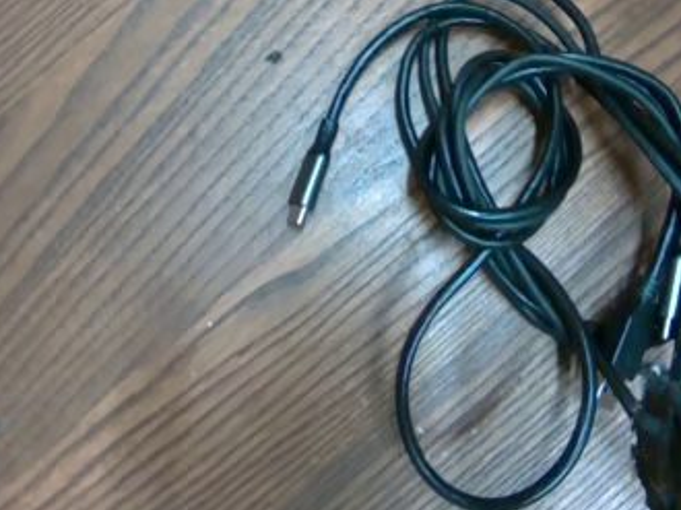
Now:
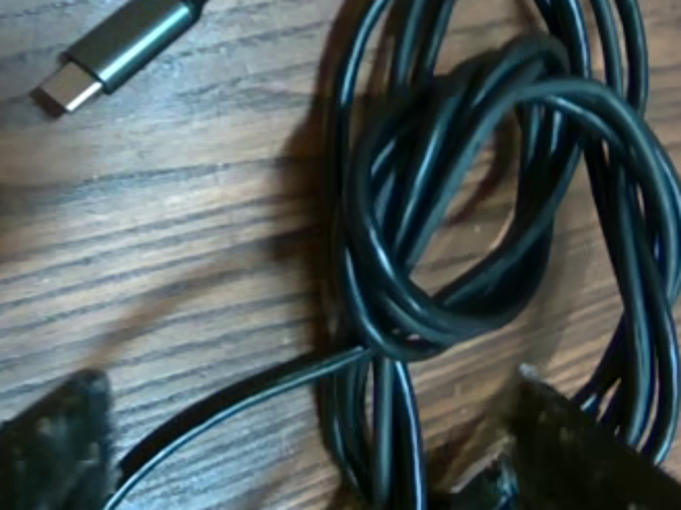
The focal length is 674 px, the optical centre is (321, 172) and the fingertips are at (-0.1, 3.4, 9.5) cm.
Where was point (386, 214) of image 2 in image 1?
[445, 186]
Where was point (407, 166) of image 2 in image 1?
[441, 157]
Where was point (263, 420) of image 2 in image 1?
[488, 319]
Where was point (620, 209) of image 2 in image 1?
[612, 107]
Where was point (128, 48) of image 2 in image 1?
[308, 186]
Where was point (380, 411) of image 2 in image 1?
[524, 279]
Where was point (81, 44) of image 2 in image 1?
[292, 195]
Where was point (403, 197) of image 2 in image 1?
[447, 173]
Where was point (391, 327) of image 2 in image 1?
[493, 234]
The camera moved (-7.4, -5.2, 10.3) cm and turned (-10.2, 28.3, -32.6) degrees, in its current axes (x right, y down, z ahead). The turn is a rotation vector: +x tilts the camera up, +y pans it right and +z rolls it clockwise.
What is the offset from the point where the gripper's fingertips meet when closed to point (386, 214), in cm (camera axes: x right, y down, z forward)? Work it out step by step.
In image 1: (445, 186)
Lens distortion: small
Without the rotation = (445, 186) rotated by (10.2, -28.3, 32.6) degrees = (128, 38)
Disparity in x = 128 − 386 = -258 px
Pixels from centre = 128 − 321 = -193 px
Depth = (focal length × move right − pixels from centre × move ahead) / disparity = (674 × (-7.4) − (-193) × 10.3) / (-258) = (-4987.6 − (-1987.9)) / (-258) = -2999.7 / (-258) = 11.6 cm
Right of the camera = (x − centre x) × depth / focal length = (386 − 321) × 11.6 / 674 = 1.1 cm
Down from the camera = (y − centre y) × depth / focal length = (214 − 172) × 11.6 / 674 = 0.7 cm
From the fingertips = (right, down, depth) − fingertips = (1.1, 0.7, 11.6) − (-0.1, 3.4, 9.5) = (1.2, -2.7, 2.1) cm
Between the fingers? no
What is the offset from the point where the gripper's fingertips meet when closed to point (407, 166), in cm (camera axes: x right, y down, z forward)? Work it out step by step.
In image 1: (441, 157)
Lens distortion: small
Without the rotation = (441, 157) rotated by (10.2, -28.3, 32.6) degrees = (141, 11)
Disparity in x = 141 − 407 = -266 px
Pixels from centre = 141 − 321 = -180 px
Depth = (focal length × move right − pixels from centre × move ahead) / disparity = (674 × (-7.4) − (-180) × 10.3) / (-266) = (-4987.6 − (-1854)) / (-266) = -3133.6 / (-266) = 11.8 cm
Right of the camera = (x − centre x) × depth / focal length = (407 − 321) × 11.8 / 674 = 1.5 cm
Down from the camera = (y − centre y) × depth / focal length = (166 − 172) × 11.8 / 674 = -0.1 cm
From the fingertips = (right, down, depth) − fingertips = (1.5, -0.1, 11.8) − (-0.1, 3.4, 9.5) = (1.6, -3.5, 2.3) cm
Between the fingers? no
